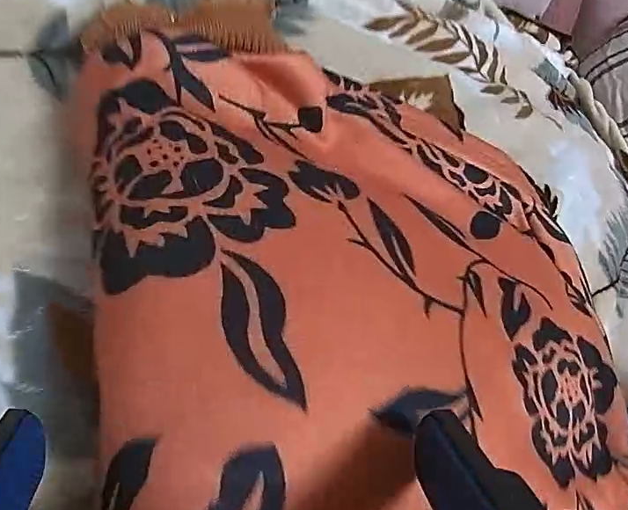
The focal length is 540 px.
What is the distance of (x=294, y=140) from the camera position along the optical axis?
0.649 ft

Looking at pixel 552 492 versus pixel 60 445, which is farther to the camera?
pixel 552 492

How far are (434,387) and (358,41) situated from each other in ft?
0.829

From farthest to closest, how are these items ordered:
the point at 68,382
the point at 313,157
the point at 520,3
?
the point at 520,3 > the point at 313,157 > the point at 68,382

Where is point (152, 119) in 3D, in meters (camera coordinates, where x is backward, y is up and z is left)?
(-0.149, 0.040, 0.046)

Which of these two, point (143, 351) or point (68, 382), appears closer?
point (143, 351)

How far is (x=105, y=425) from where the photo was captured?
0.371 ft

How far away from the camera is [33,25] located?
202 mm

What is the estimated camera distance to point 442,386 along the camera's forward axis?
0.138m

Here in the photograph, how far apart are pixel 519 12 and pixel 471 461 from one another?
0.576m

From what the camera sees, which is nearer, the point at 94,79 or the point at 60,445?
the point at 60,445

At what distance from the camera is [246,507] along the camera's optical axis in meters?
0.100

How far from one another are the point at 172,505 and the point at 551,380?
0.468 feet

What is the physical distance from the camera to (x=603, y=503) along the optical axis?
17.2 cm

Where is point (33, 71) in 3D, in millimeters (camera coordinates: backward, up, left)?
(-192, 78, 113)

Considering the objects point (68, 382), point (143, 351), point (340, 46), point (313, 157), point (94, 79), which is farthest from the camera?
point (340, 46)

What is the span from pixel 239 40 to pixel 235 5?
1.6 cm

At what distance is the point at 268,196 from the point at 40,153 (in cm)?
9.6

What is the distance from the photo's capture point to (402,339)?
0.453 feet

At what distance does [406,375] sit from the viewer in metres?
0.133

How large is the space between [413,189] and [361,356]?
0.335 ft

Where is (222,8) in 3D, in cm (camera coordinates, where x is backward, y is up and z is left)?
(-18.5, 9.3, 3.2)

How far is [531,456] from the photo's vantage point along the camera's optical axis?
154 mm
